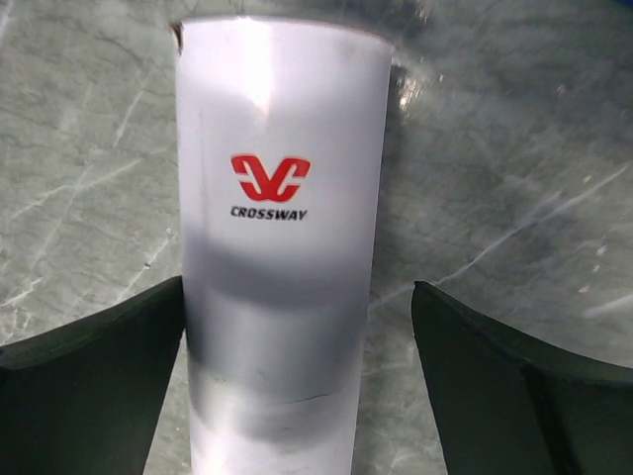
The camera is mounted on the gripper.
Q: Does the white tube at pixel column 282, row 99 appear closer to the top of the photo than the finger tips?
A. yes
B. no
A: A.
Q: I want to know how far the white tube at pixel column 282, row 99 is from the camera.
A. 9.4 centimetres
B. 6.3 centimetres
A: A.
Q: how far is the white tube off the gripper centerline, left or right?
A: Left by 0.2 centimetres
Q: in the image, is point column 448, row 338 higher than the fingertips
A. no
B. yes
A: A.
